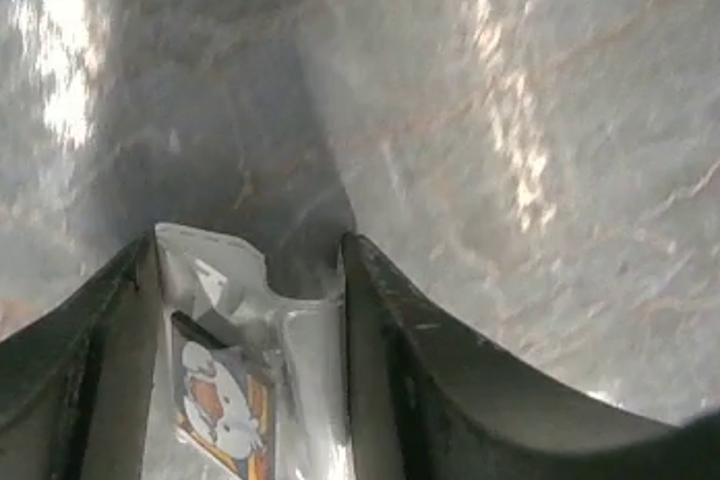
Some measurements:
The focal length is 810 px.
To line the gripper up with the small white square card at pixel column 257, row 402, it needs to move 0.2 cm right.
